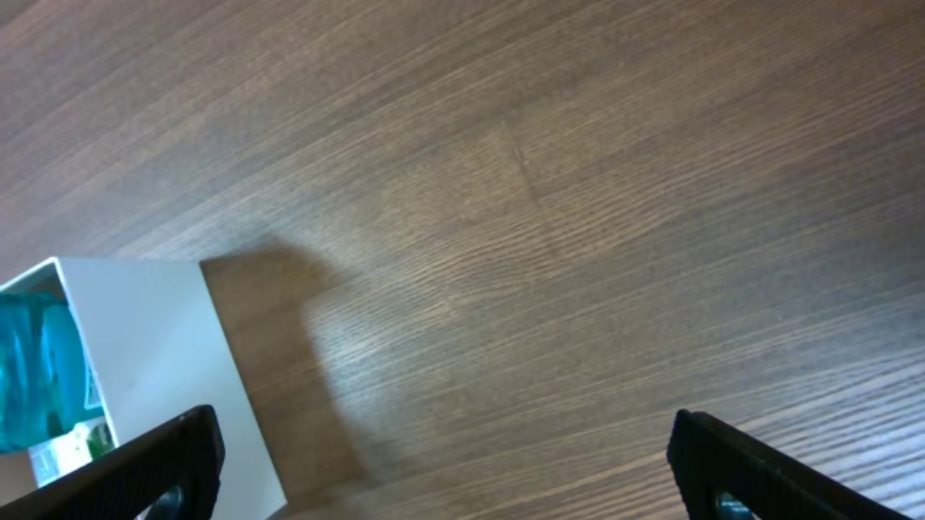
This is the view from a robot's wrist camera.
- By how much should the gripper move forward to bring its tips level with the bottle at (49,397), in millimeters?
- about 107 millimeters
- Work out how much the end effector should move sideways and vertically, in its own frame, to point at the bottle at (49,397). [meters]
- left by 0.203 meters, then down by 0.087 meters
